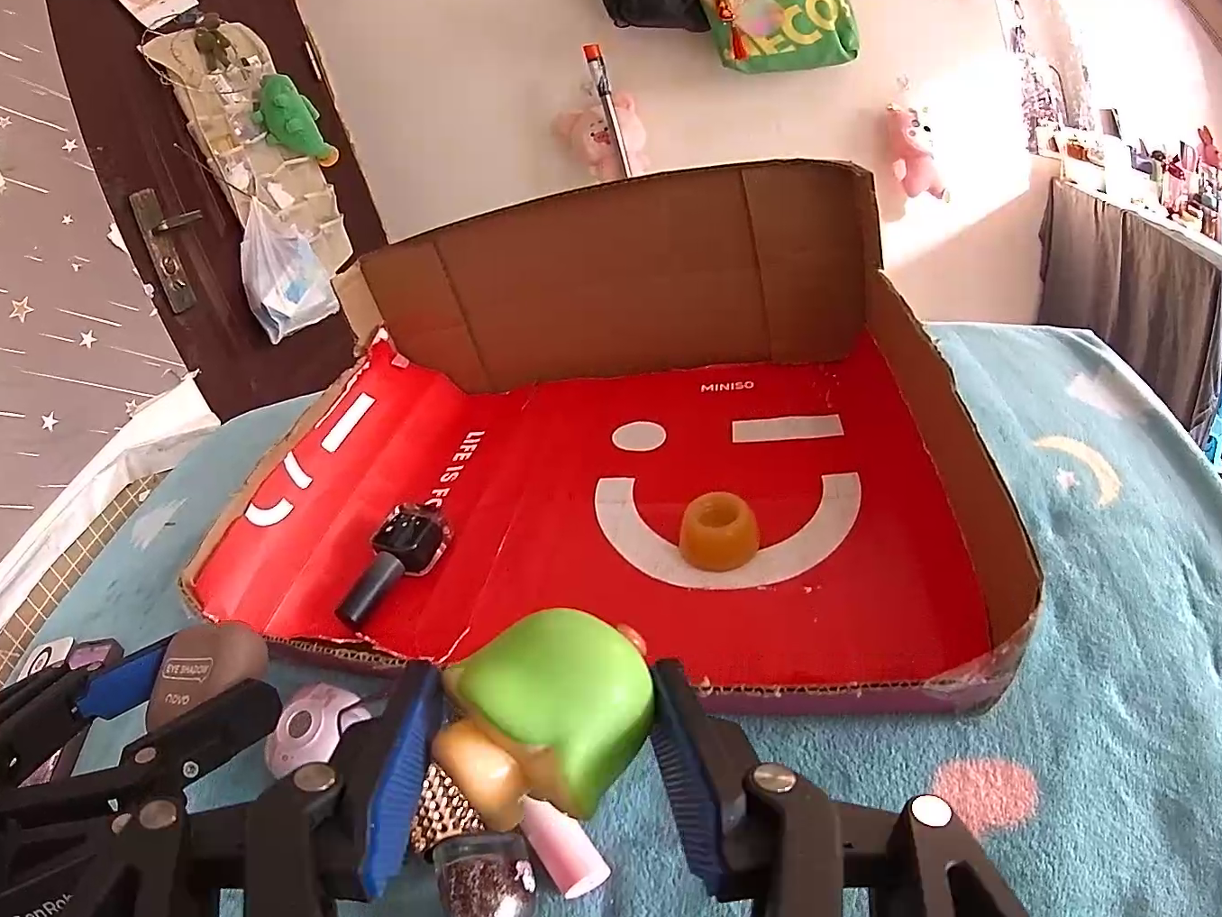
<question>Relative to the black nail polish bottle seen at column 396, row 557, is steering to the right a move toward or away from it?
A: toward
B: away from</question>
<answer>B: away from</answer>
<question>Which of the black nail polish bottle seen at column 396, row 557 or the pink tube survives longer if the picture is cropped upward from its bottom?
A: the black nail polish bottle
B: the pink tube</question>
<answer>A: the black nail polish bottle</answer>
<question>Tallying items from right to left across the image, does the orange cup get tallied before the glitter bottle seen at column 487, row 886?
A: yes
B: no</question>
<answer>A: yes</answer>
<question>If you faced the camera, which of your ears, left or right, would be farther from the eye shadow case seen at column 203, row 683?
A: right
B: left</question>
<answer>B: left</answer>
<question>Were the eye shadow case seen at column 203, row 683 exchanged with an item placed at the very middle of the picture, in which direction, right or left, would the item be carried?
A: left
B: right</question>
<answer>A: left</answer>
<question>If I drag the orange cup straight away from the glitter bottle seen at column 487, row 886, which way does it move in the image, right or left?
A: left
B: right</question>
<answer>B: right</answer>
